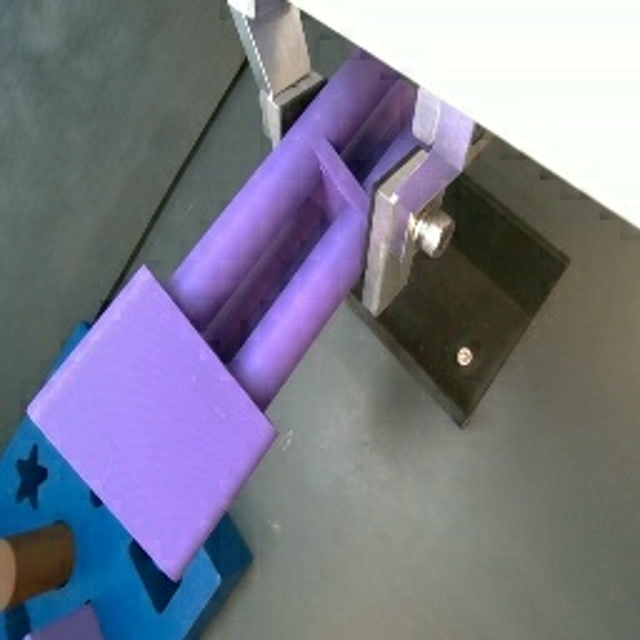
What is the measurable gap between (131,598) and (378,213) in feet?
1.051

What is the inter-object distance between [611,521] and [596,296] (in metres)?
0.112

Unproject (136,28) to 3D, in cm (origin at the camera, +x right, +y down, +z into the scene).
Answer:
(-16.5, -20.6, 36.2)

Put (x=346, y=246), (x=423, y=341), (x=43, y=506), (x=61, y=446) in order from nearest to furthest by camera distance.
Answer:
(x=61, y=446) → (x=346, y=246) → (x=423, y=341) → (x=43, y=506)

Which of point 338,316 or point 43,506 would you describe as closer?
point 338,316

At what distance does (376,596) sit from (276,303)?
23.8 cm

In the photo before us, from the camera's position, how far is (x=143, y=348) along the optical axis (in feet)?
0.376

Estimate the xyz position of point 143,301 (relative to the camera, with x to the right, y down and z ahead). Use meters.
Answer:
(-0.050, -0.005, 0.115)

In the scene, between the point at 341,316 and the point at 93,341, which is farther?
the point at 341,316

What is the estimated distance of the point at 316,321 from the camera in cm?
13.3

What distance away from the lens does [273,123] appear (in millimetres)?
148

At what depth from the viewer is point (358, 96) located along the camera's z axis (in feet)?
0.469

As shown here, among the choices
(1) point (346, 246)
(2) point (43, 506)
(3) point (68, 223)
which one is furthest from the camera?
(3) point (68, 223)

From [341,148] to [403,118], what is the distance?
0.033m

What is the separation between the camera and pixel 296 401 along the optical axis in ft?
1.111

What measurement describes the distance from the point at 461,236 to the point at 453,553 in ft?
0.574

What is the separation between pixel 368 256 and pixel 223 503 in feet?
0.249

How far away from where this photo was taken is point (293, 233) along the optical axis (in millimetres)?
154

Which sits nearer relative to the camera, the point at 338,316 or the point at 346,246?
the point at 346,246

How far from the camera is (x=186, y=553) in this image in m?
0.115

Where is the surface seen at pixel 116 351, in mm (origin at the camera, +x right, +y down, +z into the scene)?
(-57, 6, 113)

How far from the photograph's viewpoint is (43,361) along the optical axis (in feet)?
1.387

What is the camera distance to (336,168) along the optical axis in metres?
0.137
